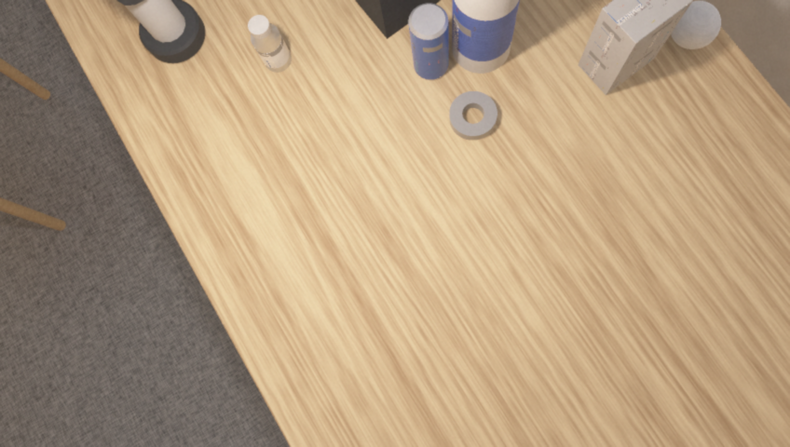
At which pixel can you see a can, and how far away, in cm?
(429, 40), 86.0 cm

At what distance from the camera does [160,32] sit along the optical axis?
0.965m

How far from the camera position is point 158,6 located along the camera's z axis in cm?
91.8

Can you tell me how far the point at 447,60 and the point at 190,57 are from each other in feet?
1.325

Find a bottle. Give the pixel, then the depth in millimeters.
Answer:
(269, 44), 929 millimeters

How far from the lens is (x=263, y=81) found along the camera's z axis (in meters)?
1.006

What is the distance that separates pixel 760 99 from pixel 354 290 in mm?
646

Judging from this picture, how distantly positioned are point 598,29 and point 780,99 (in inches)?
12.09

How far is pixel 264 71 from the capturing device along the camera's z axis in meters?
1.010

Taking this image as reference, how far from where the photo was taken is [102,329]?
1.639 meters

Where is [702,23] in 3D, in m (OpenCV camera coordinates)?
(0.427, -0.277, 0.901)

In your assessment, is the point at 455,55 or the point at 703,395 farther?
the point at 455,55

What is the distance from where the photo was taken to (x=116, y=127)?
3.315 ft

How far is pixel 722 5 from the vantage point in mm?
1467

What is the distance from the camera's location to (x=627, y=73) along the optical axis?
0.921m

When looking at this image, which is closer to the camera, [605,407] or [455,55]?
[605,407]

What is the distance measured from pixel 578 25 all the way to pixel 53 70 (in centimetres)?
148.4

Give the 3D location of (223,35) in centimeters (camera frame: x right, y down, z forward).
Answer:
(-27.2, -29.7, 102.9)
